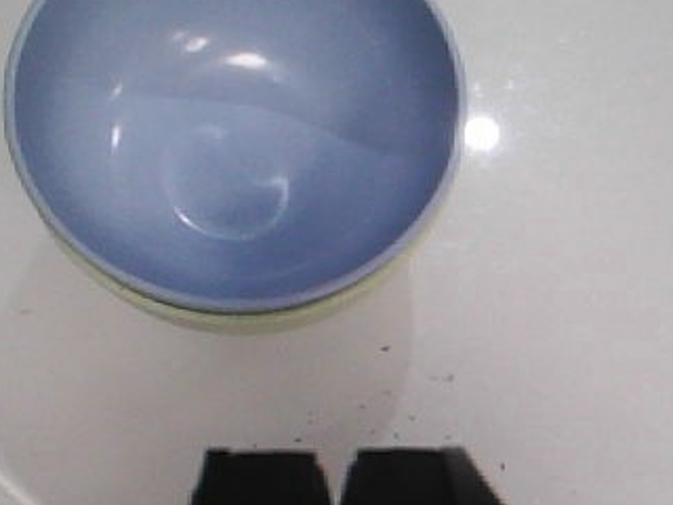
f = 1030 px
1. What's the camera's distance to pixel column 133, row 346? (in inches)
It's 13.6 in away.
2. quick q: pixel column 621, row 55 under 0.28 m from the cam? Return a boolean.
false
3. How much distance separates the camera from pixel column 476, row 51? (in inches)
That's 15.9 in.
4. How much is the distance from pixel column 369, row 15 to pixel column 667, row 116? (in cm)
12.8 cm or so.
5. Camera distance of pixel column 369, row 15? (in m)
Close to 0.339 m.
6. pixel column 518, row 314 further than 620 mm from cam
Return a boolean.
false
